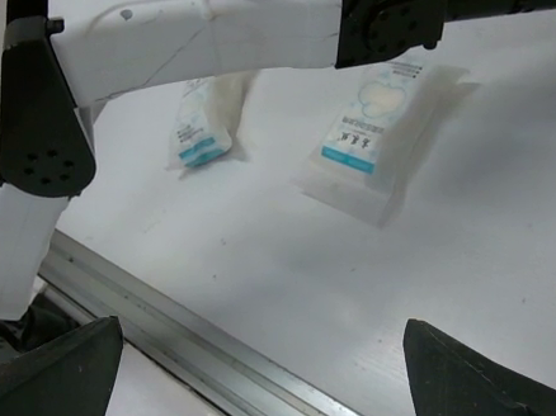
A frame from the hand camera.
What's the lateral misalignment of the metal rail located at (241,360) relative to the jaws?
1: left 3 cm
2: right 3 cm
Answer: 1
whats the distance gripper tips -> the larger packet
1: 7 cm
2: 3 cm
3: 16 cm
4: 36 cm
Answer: 4
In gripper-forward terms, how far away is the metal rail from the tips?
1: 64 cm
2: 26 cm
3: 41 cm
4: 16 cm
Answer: 4
